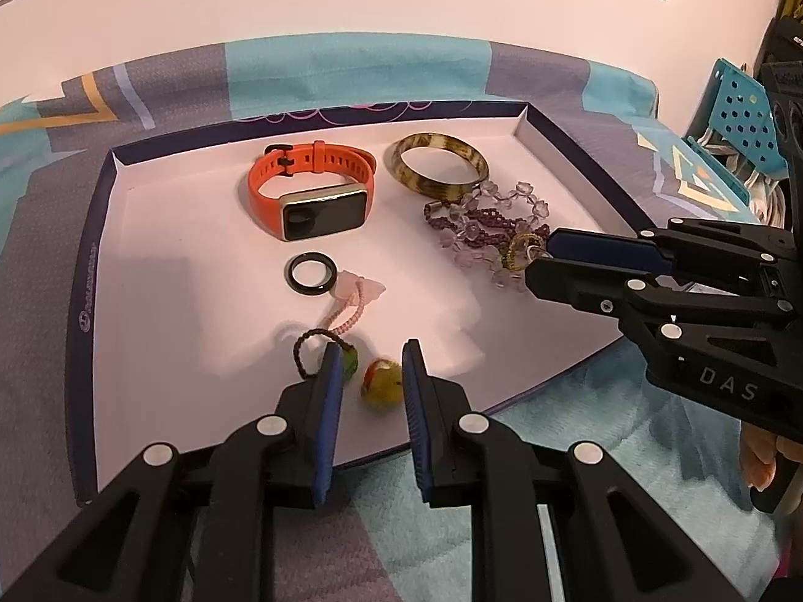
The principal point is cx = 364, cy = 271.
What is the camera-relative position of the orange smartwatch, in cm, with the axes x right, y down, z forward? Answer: (-1.5, -2.3, 17.8)
